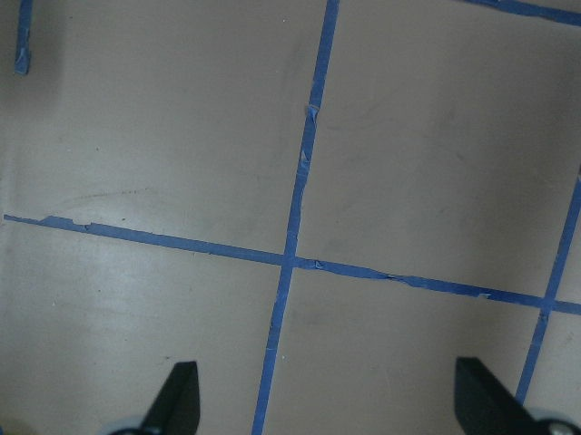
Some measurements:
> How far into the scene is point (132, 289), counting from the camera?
374mm
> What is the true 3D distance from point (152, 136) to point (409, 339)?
289mm
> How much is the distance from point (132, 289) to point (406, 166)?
264mm
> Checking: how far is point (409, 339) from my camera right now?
383mm
